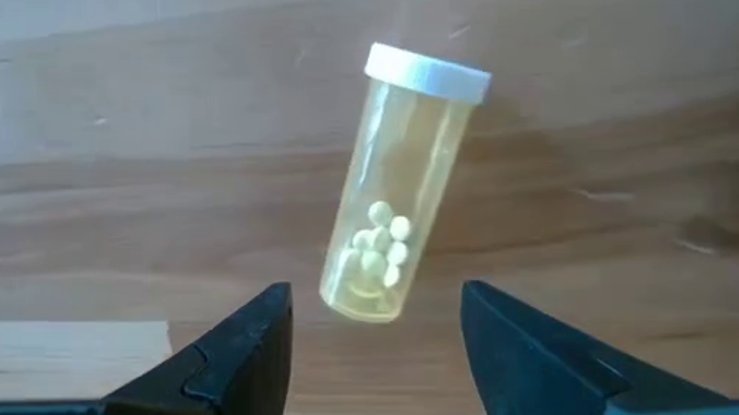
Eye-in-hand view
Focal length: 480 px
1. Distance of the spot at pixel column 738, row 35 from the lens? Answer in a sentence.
The range from the camera to the spot at pixel column 738, row 35 is 11.4 cm.
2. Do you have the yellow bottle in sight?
yes
